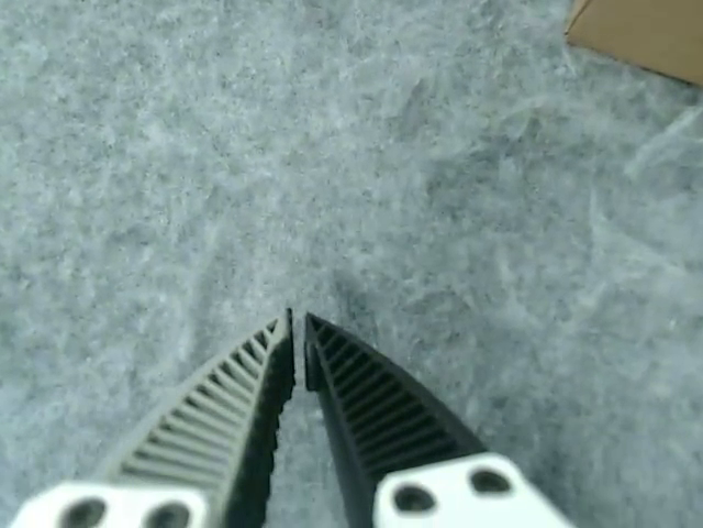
Q: Please tell me the depth of the carpet at [166, 132] as seen from the camera.
A: ~16.6 centimetres.
Q: Please tell me the depth of the spot at [231, 475] as seen from the camera.
A: ~7.9 centimetres.
Q: Please tell me the depth of the spot at [353, 63] as seen from the camera.
A: ~17.3 centimetres.
Q: Please tell me the depth of the spot at [398, 344] as seen from the camera.
A: ~15.0 centimetres.
Q: Please tell me the depth of the spot at [363, 56] as seen from the camera.
A: ~17.3 centimetres.
Q: Please tell me the depth of the spot at [346, 114] as seen from the camera.
A: ~16.8 centimetres.
Q: Which has the larger distance to the camera, the spot at [458, 455] or the spot at [371, 154]?
A: The spot at [371, 154].
